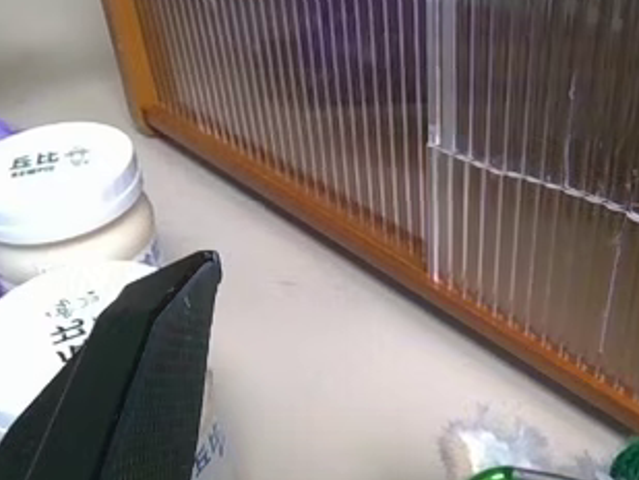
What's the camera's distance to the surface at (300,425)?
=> The depth of the surface at (300,425) is 0.29 m.
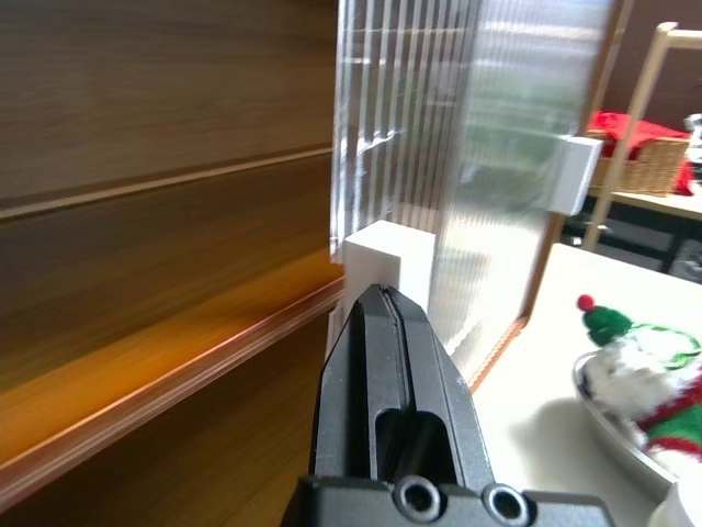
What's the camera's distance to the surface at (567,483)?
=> The depth of the surface at (567,483) is 0.29 m.
